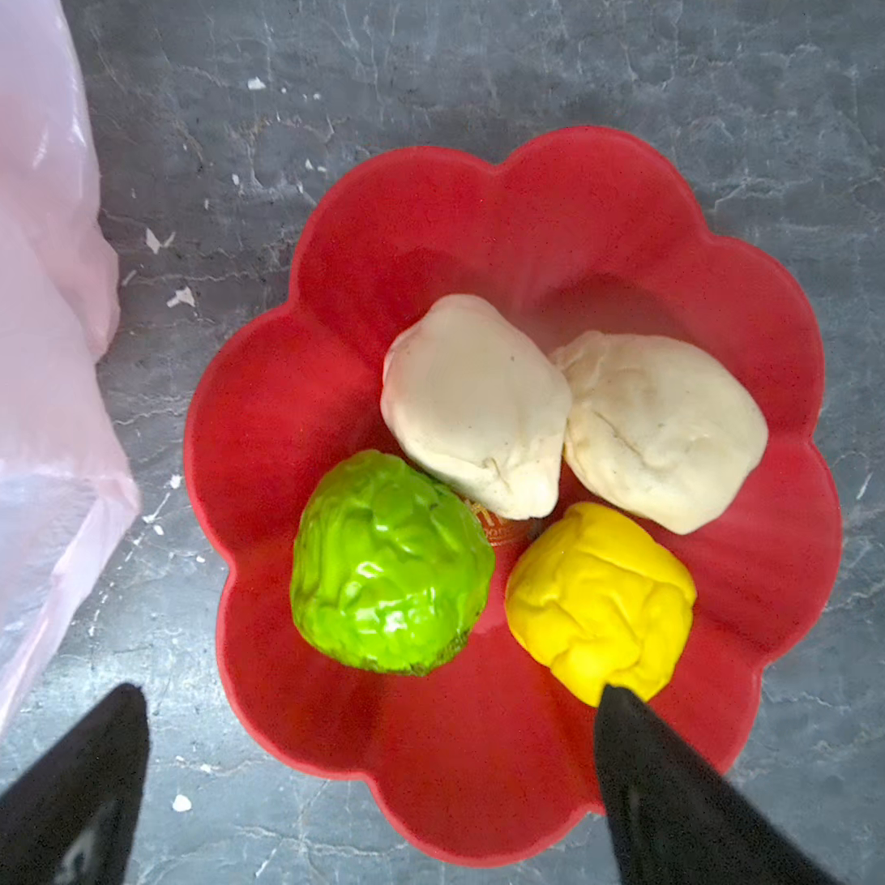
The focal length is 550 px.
Prompt: Which side of the green netted ball located at 391,566, left or right as the camera sees it, would you poke so that it slides closer to the yellow lumpy fruit located at 601,598?
(A) left
(B) right
Response: A

Prompt: To centre the yellow lumpy fruit located at 601,598 by extending the frame, which side should I extend, right or left?
(A) left
(B) right
Response: B

